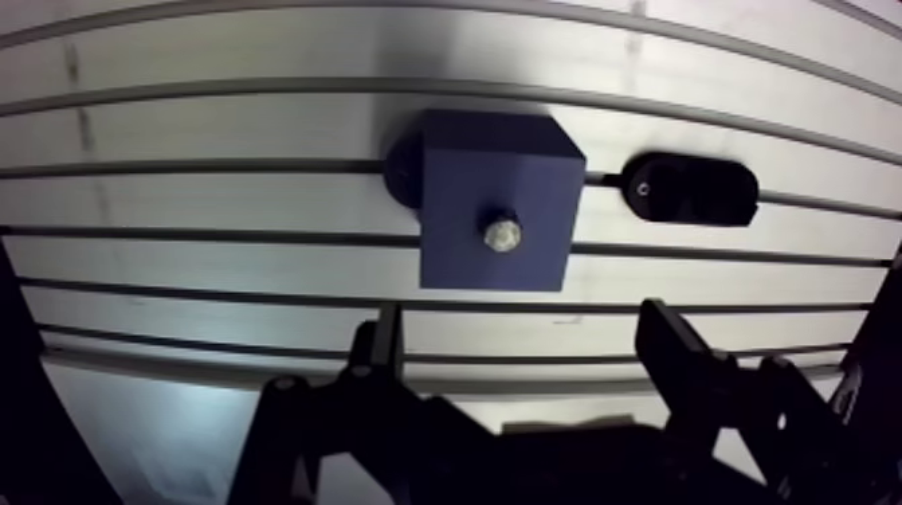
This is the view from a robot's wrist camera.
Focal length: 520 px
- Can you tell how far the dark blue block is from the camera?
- 227 millimetres
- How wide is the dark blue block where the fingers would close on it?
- 73 millimetres
